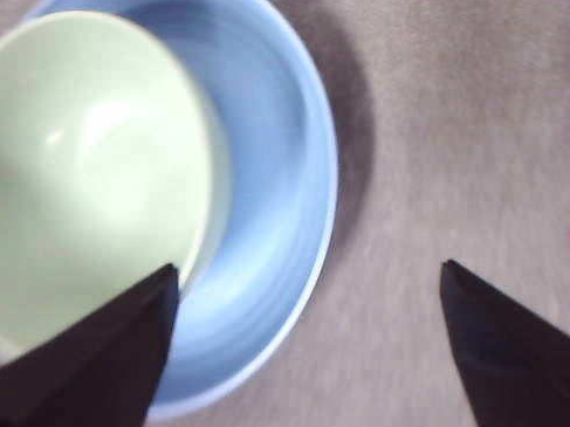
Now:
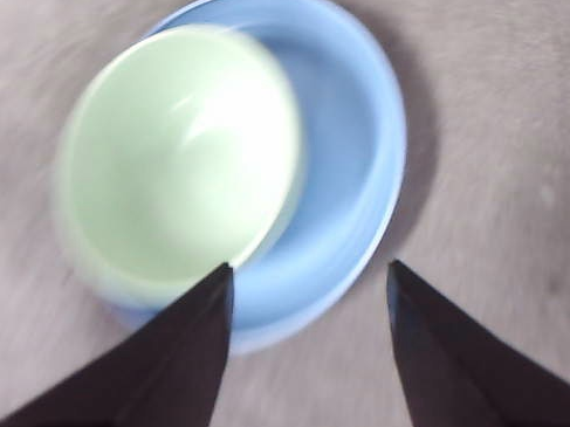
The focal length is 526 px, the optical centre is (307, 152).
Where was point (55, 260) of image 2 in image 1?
out of view
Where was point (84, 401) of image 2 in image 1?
on the gripper
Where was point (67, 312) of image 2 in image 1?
out of view
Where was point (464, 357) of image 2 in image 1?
on the gripper
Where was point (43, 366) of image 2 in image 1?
out of view
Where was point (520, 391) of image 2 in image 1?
on the gripper
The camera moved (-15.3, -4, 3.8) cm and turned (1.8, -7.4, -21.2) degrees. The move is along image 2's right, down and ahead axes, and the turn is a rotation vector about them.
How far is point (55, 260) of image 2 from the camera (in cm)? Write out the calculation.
Same point in image 1: out of view, so can't triangulate
Depth by eye ≈ 34.1 cm
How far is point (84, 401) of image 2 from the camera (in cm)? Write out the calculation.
Same point in image 1: it moves with the camera, so can't triangulate
Depth by eye ≈ 7.1 cm
